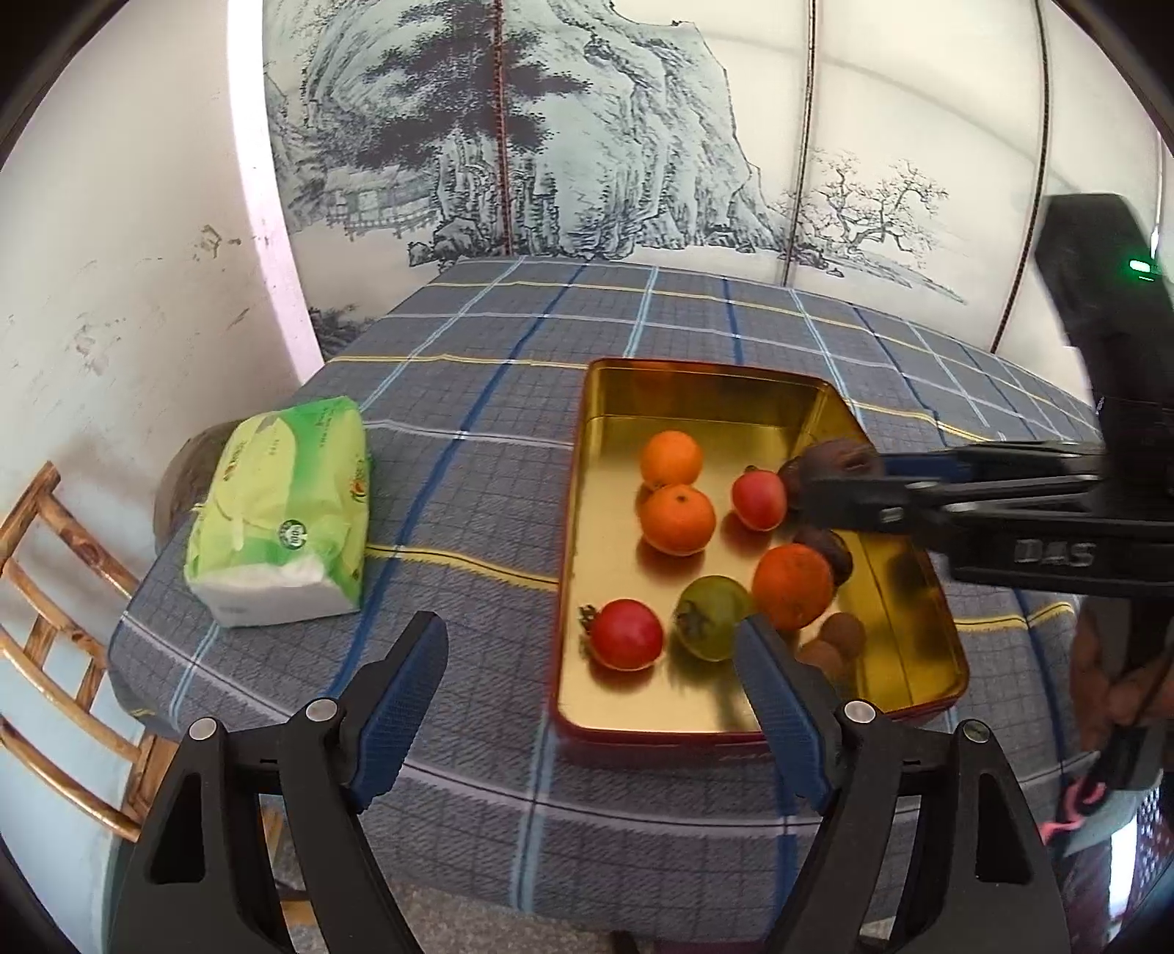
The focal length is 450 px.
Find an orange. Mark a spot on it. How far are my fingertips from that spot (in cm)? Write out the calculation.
Where the fingertips would meet: pixel (588, 614), depth ≈ 13.1 cm
Orange: pixel (679, 521), depth ≈ 22.1 cm
Ahead = object depth − fingertip depth = 22.1 − 13.1 = 9.0 cm
Right of the fingertips ≈ 4.5 cm
Down from the fingertips ≈ -2.3 cm
Total distance = √(ahead² + right² + down²) = √(9.0² + 4.5² + (-2.3)²) = 10.3 cm
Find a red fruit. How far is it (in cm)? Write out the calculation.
Pixel: (625, 634)
Edge pixels: (588, 643), (662, 627)
Apparent size = √((662 − 588)² + (643 − 627)²) = 76 px
Physical size ≈ 3.1 cm
Depth = focal length × physical size / apparent size = 450 × 3.1 / 76 = 18.4 cm
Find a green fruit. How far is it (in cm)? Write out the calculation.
Pixel: (711, 607)
Edge pixels: (692, 653), (730, 578)
Apparent size = √((730 − 692)² + (653 − 578)²) = 84 px
Physical size ≈ 3.6 cm
Depth = focal length × physical size / apparent size = 450 × 3.6 / 84 = 19.3 cm
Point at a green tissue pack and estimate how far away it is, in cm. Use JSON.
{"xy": [279, 534], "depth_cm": 18.7}
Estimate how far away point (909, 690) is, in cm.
16.9
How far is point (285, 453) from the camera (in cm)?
20.3
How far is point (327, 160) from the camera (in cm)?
55.9
